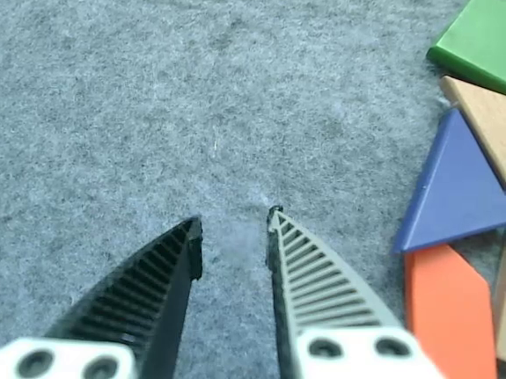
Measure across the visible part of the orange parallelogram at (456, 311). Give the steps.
Actual span: about 2.7 cm
Edges: (406, 316), (491, 309)
Apparent span = sqrt((491 - 406)^2 + (316 - 309)^2) = 85 px
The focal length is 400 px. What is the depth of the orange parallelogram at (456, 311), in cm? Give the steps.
Depth = focal length * actual span / apparent span = 400 * 2.7 / 85 = 12.7 cm
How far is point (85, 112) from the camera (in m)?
0.192
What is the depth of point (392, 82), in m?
0.168
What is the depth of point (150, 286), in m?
0.100
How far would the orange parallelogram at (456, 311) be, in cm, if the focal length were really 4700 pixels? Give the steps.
Depth = focal length * actual span / apparent span = 4700 * 2.7 / 85 = 149.3 cm
